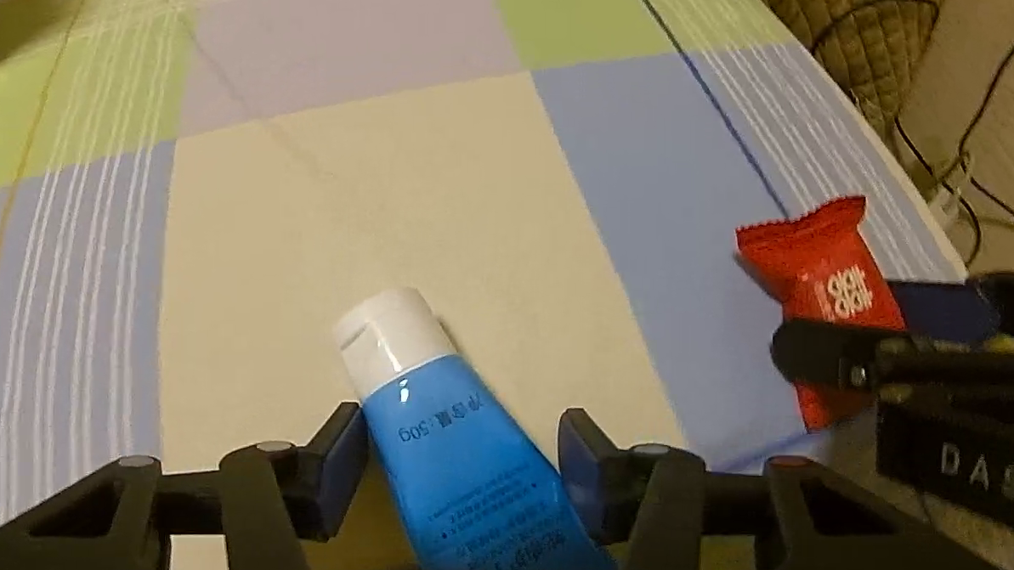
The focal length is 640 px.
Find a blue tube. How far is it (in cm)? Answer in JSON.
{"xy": [487, 516], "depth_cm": 13.0}
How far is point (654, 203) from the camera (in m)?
0.220
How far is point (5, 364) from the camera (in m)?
0.173
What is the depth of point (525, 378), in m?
0.182
